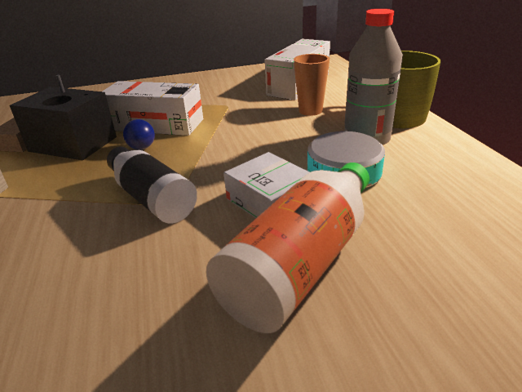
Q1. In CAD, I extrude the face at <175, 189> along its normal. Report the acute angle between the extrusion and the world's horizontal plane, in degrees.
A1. 0

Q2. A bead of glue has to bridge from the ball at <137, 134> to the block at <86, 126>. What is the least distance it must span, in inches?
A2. 1.4

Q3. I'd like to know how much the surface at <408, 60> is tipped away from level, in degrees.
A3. 90

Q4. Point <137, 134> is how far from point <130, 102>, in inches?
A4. 2.9

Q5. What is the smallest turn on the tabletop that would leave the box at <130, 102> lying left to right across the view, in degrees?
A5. 13

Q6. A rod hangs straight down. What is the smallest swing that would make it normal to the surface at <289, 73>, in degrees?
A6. 90

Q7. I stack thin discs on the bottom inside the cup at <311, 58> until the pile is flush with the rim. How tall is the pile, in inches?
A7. 3.0

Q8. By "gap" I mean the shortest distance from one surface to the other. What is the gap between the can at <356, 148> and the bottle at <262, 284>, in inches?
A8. 0.5

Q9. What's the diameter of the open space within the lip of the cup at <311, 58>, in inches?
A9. 1.7

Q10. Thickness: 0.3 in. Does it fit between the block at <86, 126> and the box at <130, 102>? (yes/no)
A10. yes

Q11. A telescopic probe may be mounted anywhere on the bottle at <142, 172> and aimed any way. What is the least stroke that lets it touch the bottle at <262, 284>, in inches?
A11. 3.7

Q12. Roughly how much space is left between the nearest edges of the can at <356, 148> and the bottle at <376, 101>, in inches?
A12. 1.2

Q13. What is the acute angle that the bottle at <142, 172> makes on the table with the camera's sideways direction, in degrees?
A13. 48

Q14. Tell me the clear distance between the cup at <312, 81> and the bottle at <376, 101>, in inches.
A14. 2.4

